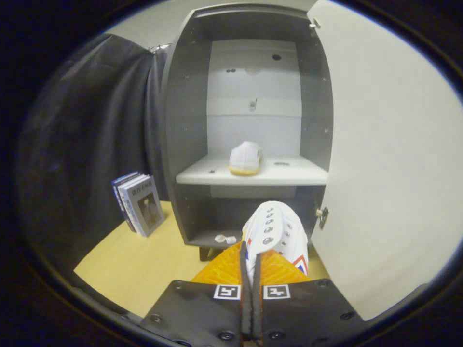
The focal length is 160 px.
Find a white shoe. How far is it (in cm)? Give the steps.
Pixel: (246, 153)
Edge pixels: (230, 156), (262, 160)
Size in the image = √((262 - 230)² + (160 - 156)²) = 32 px
Physical size ≈ 6.5 cm
Distance from the camera = focal length × physical size / size in the image = 160 × 6.5 / 32 = 32.5 cm
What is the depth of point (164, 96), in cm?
24.0
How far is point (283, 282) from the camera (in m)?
0.08
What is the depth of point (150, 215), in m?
0.54
